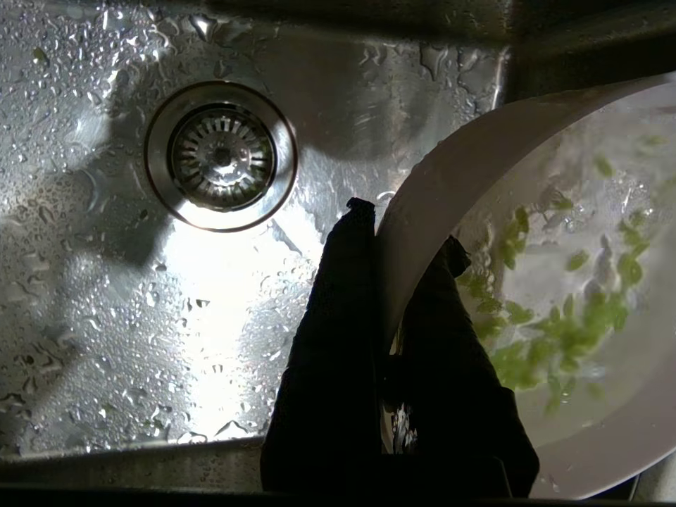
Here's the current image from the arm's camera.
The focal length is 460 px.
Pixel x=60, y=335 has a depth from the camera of 0.39 metres.
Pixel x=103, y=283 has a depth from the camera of 0.39 metres.
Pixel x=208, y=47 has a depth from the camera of 0.36 metres.
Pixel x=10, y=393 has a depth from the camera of 0.39 metres.
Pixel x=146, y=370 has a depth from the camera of 0.42 metres.
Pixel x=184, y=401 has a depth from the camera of 0.44 metres.
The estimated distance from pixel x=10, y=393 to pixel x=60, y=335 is 0.07 metres.
